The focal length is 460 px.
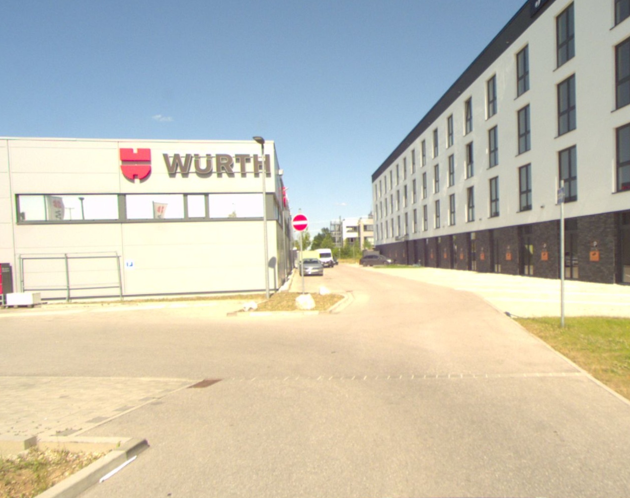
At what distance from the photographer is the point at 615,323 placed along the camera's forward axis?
29.8ft

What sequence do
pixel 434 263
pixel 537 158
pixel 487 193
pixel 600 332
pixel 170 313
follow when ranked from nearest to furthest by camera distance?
pixel 600 332 → pixel 170 313 → pixel 537 158 → pixel 487 193 → pixel 434 263

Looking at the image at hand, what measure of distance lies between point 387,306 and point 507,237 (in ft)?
48.5

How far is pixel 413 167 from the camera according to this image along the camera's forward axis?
49.2 m

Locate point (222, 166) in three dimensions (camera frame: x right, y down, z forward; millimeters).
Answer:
(-3686, -3452, 20533)

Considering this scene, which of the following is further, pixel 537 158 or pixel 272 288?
pixel 537 158

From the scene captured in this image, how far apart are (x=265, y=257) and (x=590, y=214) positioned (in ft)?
46.1

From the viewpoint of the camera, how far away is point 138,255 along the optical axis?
2057cm

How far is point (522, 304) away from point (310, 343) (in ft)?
24.2

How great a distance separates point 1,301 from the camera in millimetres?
20422

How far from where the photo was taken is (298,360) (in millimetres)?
8171

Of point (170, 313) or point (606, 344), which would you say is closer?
point (606, 344)

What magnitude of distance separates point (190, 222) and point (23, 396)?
1376 cm

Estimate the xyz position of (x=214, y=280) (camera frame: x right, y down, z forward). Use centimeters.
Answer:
(-408, 140, 2058)

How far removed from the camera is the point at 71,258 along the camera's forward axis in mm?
20519

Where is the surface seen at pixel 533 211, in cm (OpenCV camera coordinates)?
(1157, -199, 2271)

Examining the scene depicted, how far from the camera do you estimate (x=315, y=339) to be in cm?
985

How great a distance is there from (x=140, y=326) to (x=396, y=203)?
47611 millimetres

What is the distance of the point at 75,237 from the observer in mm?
20530

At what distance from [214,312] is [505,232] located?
18343 mm

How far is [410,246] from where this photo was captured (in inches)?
2016

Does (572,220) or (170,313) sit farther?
(572,220)

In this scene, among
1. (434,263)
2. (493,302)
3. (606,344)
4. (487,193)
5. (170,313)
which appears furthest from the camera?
(434,263)
